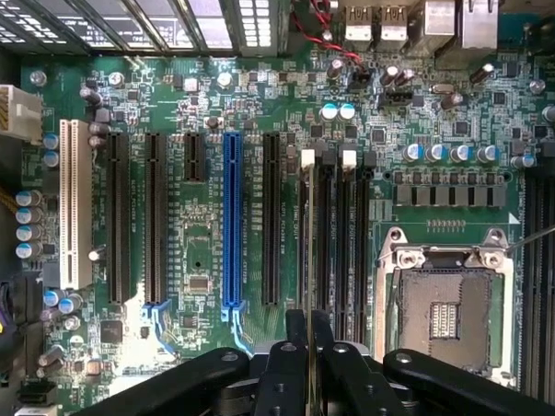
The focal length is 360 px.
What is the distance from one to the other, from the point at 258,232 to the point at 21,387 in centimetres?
15.0

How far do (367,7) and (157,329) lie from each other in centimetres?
19.2

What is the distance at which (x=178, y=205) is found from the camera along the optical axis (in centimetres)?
19.6

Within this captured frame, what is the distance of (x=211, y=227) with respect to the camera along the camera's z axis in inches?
7.73

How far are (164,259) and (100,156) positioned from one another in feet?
0.212

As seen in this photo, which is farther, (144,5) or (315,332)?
(144,5)

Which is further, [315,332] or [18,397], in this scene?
[18,397]

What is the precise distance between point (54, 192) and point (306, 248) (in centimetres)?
13.8

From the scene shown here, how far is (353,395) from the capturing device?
0.081 metres

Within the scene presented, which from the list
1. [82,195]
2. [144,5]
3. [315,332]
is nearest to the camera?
[315,332]

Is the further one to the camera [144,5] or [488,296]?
[488,296]

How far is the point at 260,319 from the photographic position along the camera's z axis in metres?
0.197

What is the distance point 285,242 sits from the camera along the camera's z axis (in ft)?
0.644

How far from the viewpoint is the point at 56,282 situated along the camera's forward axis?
18.9 cm

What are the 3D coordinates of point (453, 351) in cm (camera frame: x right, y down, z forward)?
(9.7, 7.9, 19.6)

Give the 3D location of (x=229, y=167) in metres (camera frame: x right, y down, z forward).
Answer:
(-0.024, -0.020, 0.185)

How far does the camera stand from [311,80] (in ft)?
0.640

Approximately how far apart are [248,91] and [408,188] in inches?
3.93

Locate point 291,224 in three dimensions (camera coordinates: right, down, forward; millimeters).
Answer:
(7, 9, 196)

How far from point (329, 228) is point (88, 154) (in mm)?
133

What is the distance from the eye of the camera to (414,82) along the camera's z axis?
0.196 m

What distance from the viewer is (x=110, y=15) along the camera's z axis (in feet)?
0.507

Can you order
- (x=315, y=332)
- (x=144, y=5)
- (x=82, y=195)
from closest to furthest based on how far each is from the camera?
(x=315, y=332)
(x=144, y=5)
(x=82, y=195)
